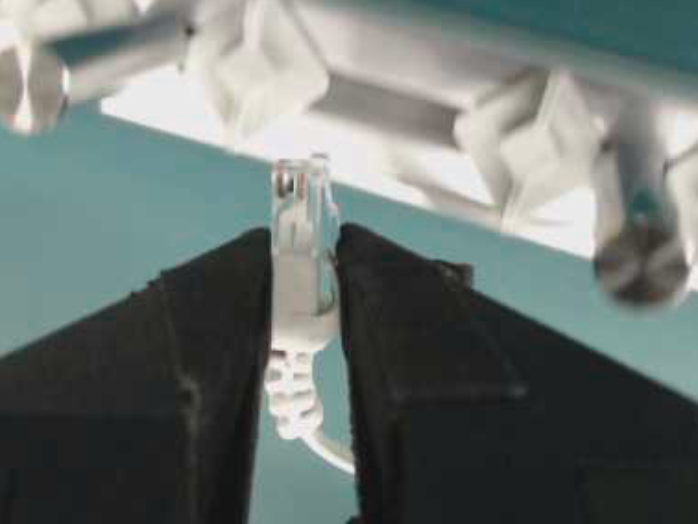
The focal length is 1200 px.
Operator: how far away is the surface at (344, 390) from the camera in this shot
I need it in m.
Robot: 0.246
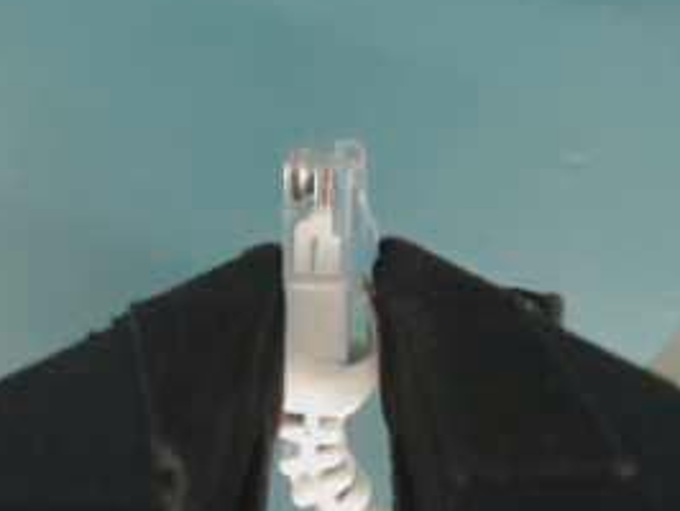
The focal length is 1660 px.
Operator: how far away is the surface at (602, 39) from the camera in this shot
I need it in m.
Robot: 0.221
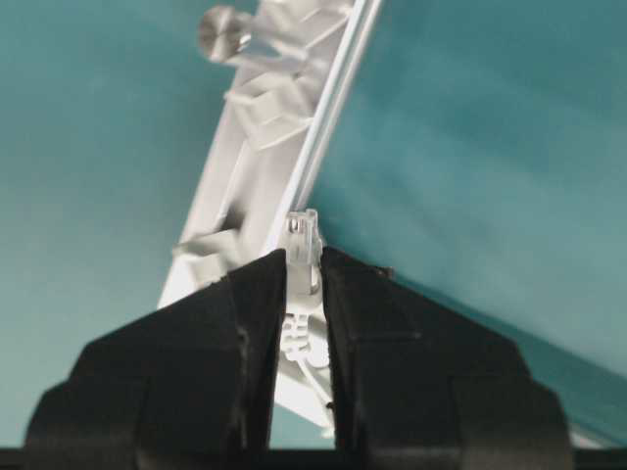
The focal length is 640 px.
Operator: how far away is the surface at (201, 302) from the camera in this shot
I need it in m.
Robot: 0.103
